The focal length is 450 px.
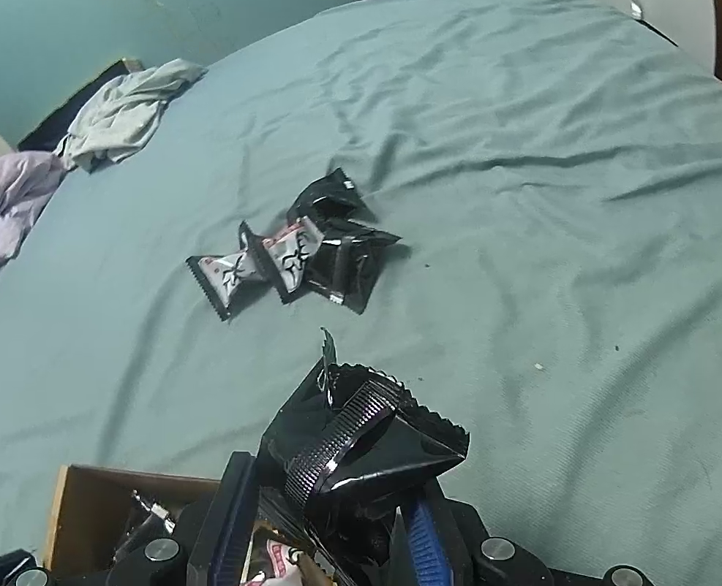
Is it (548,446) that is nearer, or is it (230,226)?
(548,446)

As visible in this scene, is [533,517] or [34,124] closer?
[533,517]

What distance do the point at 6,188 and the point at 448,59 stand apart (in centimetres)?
78.3

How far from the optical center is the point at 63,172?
77.7 centimetres

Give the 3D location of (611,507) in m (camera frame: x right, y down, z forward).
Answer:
(0.125, 0.099, 0.176)

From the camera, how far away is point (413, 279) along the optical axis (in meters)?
0.301

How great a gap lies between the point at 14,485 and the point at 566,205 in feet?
1.733

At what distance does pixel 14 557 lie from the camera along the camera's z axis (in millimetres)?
150

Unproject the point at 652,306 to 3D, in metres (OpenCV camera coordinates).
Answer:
(0.174, 0.002, 0.228)

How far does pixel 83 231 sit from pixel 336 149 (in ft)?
1.272

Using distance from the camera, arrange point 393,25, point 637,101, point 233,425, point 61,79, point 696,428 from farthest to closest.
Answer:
point 61,79, point 393,25, point 637,101, point 233,425, point 696,428

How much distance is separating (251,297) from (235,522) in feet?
0.893

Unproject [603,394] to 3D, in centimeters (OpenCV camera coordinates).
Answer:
(13.0, 4.9, 21.1)

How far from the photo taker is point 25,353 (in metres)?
0.423

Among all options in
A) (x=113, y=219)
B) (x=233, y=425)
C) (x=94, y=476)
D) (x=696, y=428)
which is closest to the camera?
(x=696, y=428)

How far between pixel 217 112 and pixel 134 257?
0.982ft

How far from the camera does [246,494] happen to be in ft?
0.298

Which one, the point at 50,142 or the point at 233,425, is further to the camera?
the point at 50,142

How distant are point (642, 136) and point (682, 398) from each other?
0.235 meters

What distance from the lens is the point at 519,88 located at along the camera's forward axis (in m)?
0.404

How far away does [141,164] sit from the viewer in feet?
2.010

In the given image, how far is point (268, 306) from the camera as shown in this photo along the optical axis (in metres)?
0.330

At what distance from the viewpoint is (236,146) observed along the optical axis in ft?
1.686
